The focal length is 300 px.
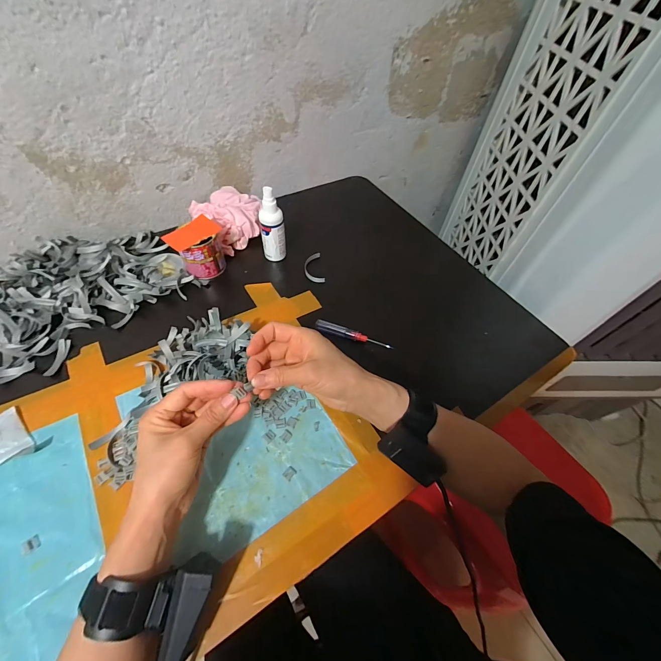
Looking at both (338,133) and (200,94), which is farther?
(338,133)

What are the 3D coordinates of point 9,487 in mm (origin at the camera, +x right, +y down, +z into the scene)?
(-346, 170, 325)

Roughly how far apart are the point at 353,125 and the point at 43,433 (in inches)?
29.44

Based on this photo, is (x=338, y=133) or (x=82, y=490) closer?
(x=82, y=490)

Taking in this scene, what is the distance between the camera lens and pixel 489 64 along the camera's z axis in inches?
28.91

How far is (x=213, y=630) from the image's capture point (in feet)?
0.901

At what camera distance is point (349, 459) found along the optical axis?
36.6cm

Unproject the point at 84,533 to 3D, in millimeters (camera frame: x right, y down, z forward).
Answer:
(-249, 206, 305)

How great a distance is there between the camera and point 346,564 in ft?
1.695

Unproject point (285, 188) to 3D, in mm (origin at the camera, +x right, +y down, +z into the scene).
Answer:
(-100, -314, 667)

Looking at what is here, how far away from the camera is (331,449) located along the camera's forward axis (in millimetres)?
372

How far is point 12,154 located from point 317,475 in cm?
58.5

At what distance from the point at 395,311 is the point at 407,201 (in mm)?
373

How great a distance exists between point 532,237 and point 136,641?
77.4 centimetres

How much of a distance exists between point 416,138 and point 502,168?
0.237 metres

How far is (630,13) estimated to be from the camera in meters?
0.414

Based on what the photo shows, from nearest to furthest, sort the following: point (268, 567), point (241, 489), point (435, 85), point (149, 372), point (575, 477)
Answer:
point (268, 567) → point (241, 489) → point (149, 372) → point (575, 477) → point (435, 85)

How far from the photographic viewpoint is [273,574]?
300mm

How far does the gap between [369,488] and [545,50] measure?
0.825 meters

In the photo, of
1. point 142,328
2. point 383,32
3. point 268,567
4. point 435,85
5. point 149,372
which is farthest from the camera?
point 435,85

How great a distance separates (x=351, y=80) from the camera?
576 millimetres

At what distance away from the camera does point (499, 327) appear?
57.5 centimetres

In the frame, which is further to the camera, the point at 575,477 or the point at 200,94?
the point at 575,477
